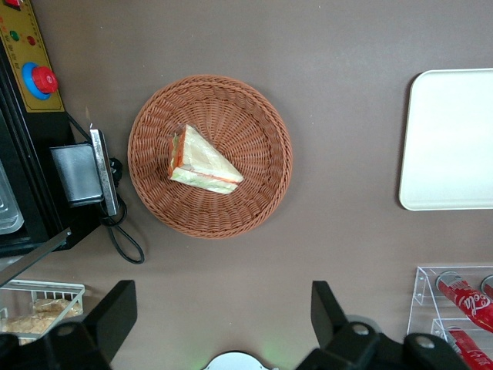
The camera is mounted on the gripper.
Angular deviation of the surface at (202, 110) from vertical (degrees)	86
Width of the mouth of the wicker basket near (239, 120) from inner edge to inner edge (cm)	27.4
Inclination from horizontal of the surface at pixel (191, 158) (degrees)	72
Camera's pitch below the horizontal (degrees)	75
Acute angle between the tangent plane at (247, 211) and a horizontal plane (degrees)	51
